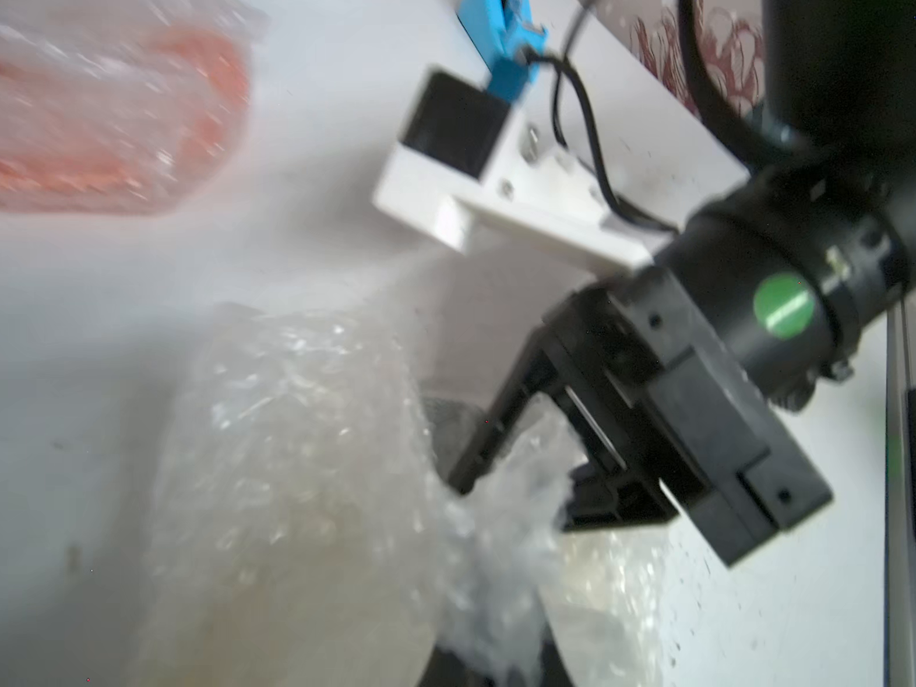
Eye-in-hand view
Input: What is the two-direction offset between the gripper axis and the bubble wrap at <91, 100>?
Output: left: 5.1 inches / up: 3.7 inches
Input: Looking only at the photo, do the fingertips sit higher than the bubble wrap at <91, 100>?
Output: nope
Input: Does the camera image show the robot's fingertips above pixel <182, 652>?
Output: yep
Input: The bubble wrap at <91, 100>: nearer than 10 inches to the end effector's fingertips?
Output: yep
